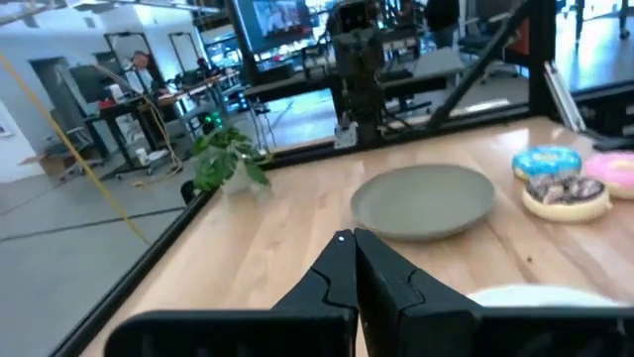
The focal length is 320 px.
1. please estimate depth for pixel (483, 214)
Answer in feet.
1.3 ft
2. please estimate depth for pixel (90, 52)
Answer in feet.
14.1 ft
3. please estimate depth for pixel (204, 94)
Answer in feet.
13.7 ft
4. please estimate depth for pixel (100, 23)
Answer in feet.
14.0 ft
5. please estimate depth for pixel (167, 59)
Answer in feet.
14.4 ft
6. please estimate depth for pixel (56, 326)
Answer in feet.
5.8 ft
